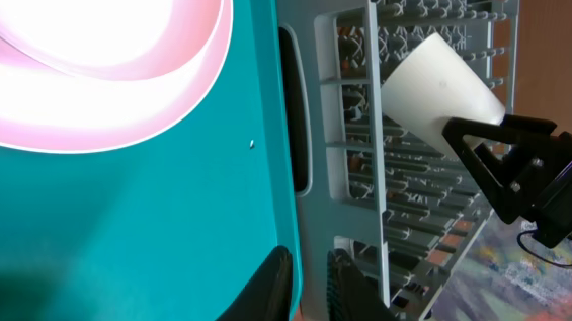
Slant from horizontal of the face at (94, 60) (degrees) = 2
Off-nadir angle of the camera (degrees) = 44
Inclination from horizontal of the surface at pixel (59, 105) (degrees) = 4
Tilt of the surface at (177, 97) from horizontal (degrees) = 39
